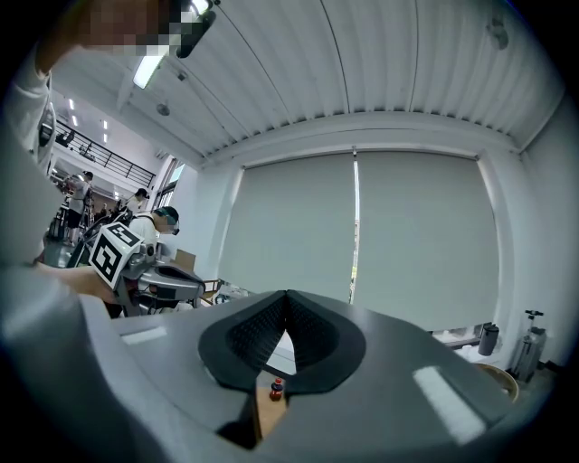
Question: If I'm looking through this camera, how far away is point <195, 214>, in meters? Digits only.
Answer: 2.132

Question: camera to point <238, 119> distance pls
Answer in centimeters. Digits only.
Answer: 157.6

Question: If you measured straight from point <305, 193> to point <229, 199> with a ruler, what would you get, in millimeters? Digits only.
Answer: 1199

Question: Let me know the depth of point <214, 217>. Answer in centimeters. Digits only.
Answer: 187.0

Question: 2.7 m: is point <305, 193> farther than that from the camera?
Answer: no

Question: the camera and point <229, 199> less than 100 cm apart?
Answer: no

